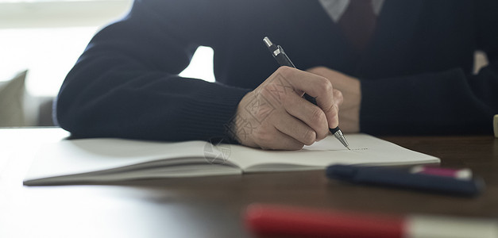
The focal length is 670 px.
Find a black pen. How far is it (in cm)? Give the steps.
Position in the image: (288, 63)
Edges: (265, 36), (349, 148)
Size in the image = √((349 - 265)² + (148 - 36)²) = 140 px
Actual size ≈ 15.1 cm
Distance = focal length · actual size / size in the image = 670 · 15.1 / 140 = 72.3 cm
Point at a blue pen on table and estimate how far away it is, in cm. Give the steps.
Position in the image: (405, 180)
Edges: (327, 170), (483, 188)
Size in the image = √((483 - 327)² + (188 - 170)²) = 157 px
Actual size ≈ 11.6 cm
Distance = focal length · actual size / size in the image = 670 · 11.6 / 157 = 49.5 cm
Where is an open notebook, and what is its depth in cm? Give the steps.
Position in the image: (202, 159)
Edges: (33, 163), (437, 159)
Size in the image = √((437 - 33)² + (163 - 159)²) = 404 px
Actual size ≈ 36.5 cm
Distance = focal length · actual size / size in the image = 670 · 36.5 / 404 = 60.5 cm
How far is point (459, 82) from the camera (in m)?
0.836
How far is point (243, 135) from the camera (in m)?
0.701
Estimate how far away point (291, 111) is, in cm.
67.3
